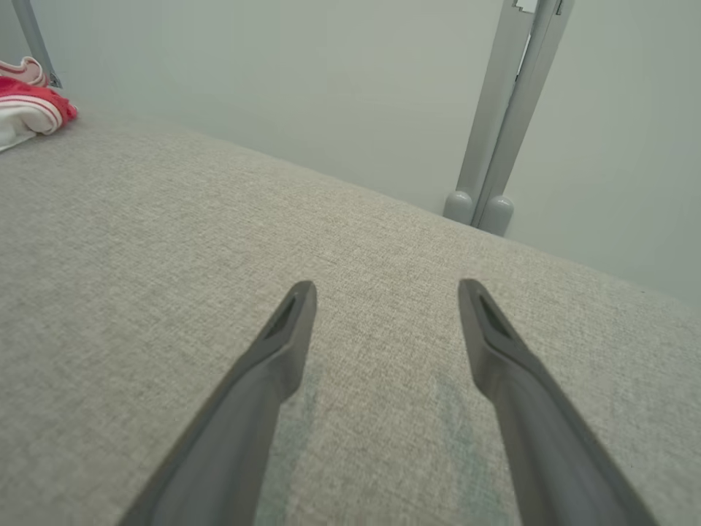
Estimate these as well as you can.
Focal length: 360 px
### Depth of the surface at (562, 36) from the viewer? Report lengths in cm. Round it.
37 cm

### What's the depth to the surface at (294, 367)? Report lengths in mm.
84 mm

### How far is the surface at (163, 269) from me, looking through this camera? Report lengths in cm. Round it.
16 cm

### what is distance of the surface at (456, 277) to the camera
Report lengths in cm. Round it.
17 cm

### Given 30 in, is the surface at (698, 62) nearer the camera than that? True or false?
true

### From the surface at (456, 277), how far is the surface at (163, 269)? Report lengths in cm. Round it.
13 cm

